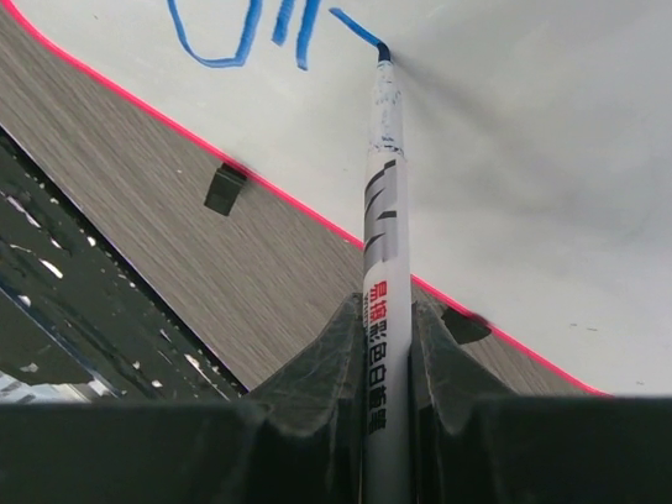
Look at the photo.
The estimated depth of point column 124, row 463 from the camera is 3.4 cm.
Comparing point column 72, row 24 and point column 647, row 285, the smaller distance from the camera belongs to point column 647, row 285.
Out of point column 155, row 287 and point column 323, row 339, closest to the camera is point column 323, row 339.
